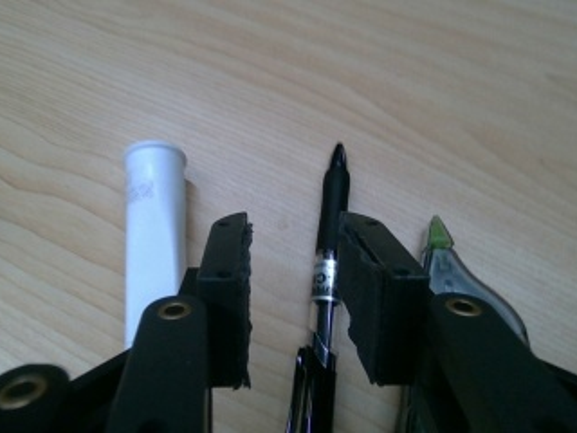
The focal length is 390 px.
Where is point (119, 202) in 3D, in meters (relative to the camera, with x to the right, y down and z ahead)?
(-0.075, -0.006, 0.170)

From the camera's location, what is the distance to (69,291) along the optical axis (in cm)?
15.1

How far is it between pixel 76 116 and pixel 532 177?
219 millimetres

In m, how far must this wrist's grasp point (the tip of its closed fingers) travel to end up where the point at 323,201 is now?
0.057

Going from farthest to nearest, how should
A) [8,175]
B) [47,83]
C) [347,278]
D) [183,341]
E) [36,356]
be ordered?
[47,83] > [8,175] > [36,356] > [347,278] > [183,341]

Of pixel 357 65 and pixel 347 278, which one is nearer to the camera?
pixel 347 278

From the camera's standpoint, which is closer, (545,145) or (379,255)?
(379,255)

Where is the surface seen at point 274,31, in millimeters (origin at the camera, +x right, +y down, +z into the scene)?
(-8, -105, 221)

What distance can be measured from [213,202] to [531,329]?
0.133m

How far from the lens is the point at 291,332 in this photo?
14.7 cm

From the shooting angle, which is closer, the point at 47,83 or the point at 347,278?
the point at 347,278

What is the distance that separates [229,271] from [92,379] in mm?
29

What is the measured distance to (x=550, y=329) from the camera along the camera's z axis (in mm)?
152

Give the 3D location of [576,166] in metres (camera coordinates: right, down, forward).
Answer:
(0.129, -0.022, 0.185)

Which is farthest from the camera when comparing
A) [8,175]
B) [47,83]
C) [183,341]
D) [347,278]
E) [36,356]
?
[47,83]

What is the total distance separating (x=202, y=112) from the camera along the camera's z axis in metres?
0.194

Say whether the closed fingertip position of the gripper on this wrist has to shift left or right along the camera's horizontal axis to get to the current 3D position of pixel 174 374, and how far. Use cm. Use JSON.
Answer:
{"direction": "left", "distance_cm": 1.7}

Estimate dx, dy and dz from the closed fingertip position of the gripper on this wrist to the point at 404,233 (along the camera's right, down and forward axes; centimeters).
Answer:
(4.7, 0.1, 5.5)

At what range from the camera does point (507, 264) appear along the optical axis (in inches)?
6.40

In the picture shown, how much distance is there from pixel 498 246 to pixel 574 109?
0.297ft

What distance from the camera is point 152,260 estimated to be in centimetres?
13.6

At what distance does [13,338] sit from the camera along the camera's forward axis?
0.142 m

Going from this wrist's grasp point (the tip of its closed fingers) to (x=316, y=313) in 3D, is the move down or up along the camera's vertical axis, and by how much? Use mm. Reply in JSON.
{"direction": "down", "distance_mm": 29}

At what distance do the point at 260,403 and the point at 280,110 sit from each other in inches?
5.20

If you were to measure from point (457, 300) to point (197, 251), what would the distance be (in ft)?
0.363

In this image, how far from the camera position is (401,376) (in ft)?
0.257

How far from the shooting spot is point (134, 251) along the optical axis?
13.8cm
